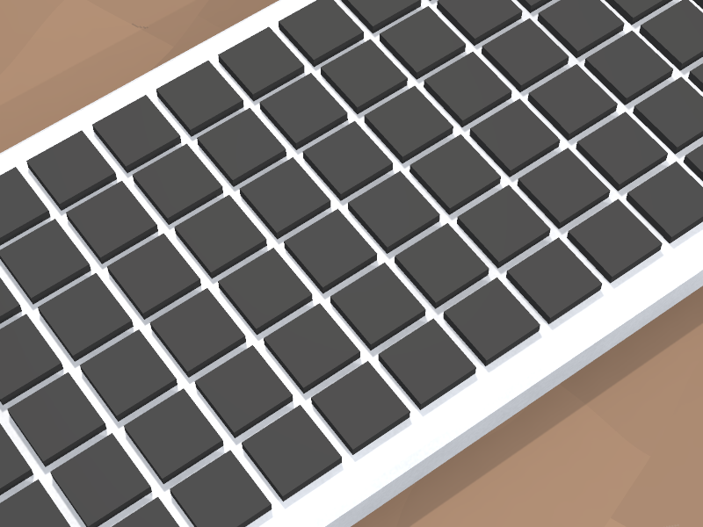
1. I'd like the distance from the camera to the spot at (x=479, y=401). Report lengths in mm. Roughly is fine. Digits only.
365
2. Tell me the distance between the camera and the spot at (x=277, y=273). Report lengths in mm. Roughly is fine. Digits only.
379
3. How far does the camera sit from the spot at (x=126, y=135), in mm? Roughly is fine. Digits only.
401
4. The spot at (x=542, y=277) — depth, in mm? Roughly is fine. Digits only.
379
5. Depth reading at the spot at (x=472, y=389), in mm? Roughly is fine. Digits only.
367
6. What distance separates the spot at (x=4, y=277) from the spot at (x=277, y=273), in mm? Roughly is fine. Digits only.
65
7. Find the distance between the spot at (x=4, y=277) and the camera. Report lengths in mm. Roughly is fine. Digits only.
382
